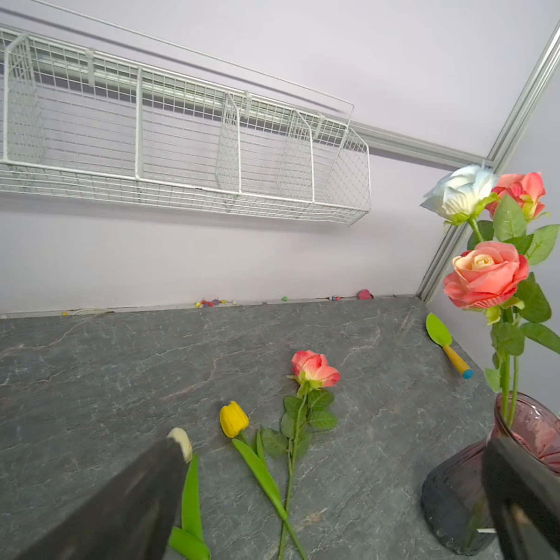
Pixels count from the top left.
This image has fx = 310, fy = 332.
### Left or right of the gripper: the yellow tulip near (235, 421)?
It's left for the yellow tulip near (235, 421).

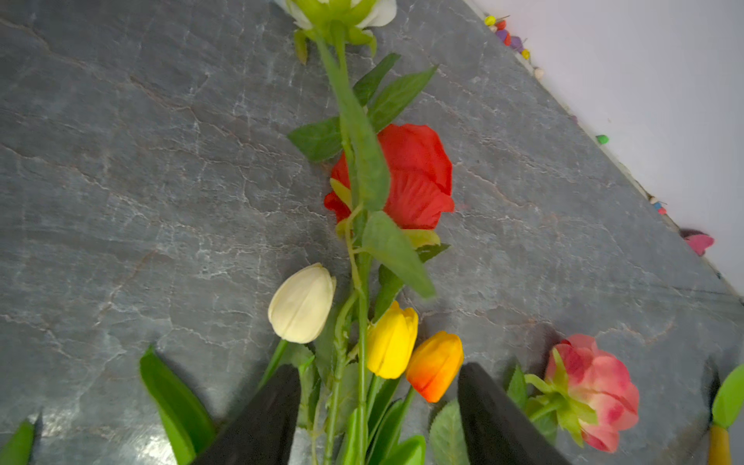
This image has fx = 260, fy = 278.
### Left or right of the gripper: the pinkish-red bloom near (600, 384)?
It's right for the pinkish-red bloom near (600, 384).

